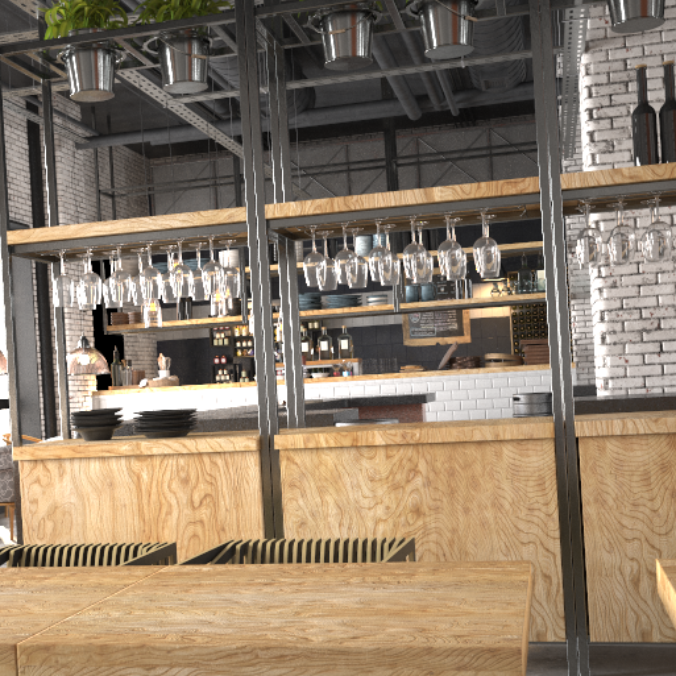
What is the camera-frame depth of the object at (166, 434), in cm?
545.1
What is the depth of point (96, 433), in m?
5.535
